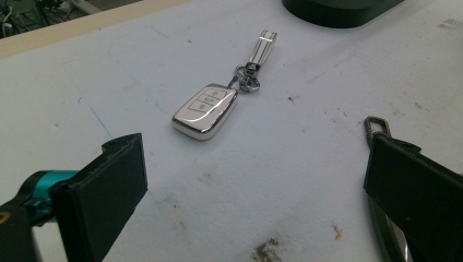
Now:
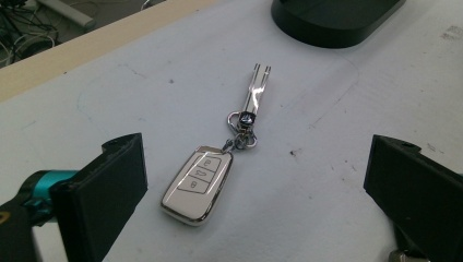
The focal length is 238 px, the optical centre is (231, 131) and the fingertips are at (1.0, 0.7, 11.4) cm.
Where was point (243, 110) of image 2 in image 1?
[249, 61]
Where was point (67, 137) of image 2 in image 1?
[98, 73]
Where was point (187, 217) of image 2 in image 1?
[193, 128]
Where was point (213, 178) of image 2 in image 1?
[219, 102]
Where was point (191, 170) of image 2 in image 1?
[201, 97]
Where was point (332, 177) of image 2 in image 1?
[324, 119]
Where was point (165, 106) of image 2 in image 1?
[182, 57]
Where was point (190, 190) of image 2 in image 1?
[198, 110]
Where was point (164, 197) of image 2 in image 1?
[176, 114]
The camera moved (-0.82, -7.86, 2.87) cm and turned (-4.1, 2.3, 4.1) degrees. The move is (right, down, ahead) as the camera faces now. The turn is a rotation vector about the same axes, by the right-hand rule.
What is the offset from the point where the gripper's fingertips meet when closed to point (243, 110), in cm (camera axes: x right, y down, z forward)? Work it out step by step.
In image 1: (249, 61)
Lens distortion: small
Corrected for the turn = (249, 61) rotated by (4.1, -2.3, -4.1) degrees = (234, 41)
Shift in y = 41 - 110 = -69 px
Pixels from centre = 41 - 131 = -90 px
Depth = (focal length * move down - pixels from centre * move ahead) / shift = (238 * (-7.86) - (-90) * 2.87) / (-69) = (-1870.68 - (-258.3)) / (-69) = -1612.38 / (-69) = 23.4 cm
Right of the camera = (x - centre x) * depth / focal length = (243 - 231) * 23.4 / 238 = 1.2 cm
Down from the camera = (y - centre y) * depth / focal length = (110 - 131) * 23.4 / 238 = -2.1 cm
From the fingertips = (right, down, depth) - fingertips = (1.2, -2.1, 23.4) - (1.0, 0.7, 11.4) = (0.2, -2.8, 12.0) cm
Between the fingers? no
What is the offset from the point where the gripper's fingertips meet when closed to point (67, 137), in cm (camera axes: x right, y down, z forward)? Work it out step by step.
In image 1: (98, 73)
Lens distortion: small
Corrected for the turn = (98, 73) rotated by (4.1, -2.3, -4.1) degrees = (78, 63)
Shift in y = 63 - 137 = -74 px
Pixels from centre = 63 - 131 = -68 px
Depth = (focal length * move down - pixels from centre * move ahead) / shift = (238 * (-7.86) - (-68) * 2.87) / (-74) = (-1870.68 - (-195.16)) / (-74) = -1675.52 / (-74) = 22.6 cm
Right of the camera ≈ -15.8 cm
Down from the camera ≈ 0.6 cm
From the fingertips = (right, down, depth) - fingertips = (-15.8, 0.6, 22.6) - (1.0, 0.7, 11.4) = (-16.8, -0.1, 11.2) cm
Between the fingers? no
